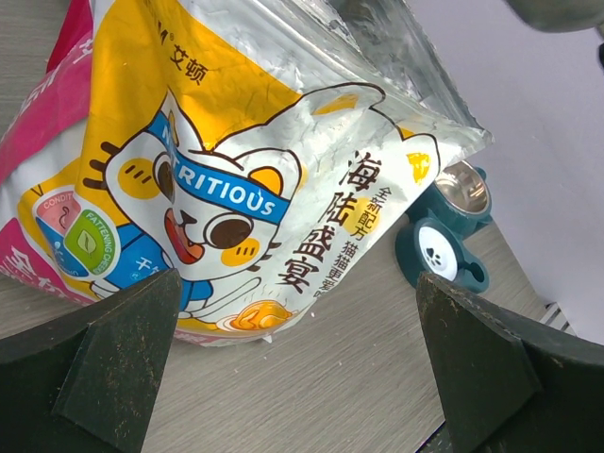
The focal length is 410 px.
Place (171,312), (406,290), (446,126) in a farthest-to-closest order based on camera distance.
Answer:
(406,290) > (446,126) > (171,312)

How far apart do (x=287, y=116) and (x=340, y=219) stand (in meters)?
0.10

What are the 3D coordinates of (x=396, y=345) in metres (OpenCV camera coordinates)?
(0.121, 0.152, 0.516)

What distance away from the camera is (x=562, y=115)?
71.4cm

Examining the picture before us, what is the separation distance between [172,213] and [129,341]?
0.393 ft

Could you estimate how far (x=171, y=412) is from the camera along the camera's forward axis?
1.123ft

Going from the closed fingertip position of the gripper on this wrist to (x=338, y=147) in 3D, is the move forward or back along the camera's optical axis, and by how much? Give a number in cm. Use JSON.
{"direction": "forward", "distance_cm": 6.4}

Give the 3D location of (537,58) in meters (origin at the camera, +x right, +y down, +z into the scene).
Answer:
(0.424, -0.301, 0.723)

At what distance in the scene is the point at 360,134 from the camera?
0.723 feet

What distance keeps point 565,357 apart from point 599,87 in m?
0.79

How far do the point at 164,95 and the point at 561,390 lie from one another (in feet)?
0.62

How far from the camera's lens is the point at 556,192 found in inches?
29.32

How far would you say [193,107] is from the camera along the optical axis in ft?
0.55

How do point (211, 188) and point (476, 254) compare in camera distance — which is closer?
point (211, 188)

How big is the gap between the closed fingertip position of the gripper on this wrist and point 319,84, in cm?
7.9

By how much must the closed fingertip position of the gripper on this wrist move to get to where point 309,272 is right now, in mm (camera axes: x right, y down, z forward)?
(7, 12, 129)

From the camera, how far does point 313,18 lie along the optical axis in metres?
0.15

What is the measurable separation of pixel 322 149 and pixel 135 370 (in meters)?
0.14

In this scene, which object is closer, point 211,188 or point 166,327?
point 166,327

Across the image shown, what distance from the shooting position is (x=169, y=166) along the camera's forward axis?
0.671 ft

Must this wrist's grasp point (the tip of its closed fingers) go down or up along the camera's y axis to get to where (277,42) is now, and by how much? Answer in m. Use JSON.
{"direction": "up", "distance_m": 0.088}

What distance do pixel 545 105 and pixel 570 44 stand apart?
0.10m

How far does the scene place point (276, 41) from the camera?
15.2cm

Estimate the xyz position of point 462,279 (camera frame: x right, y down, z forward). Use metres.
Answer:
(0.238, 0.079, 0.598)

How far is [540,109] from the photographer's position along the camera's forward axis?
737mm

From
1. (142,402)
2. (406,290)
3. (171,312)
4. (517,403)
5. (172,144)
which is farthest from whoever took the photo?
(406,290)

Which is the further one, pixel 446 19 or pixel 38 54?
pixel 446 19
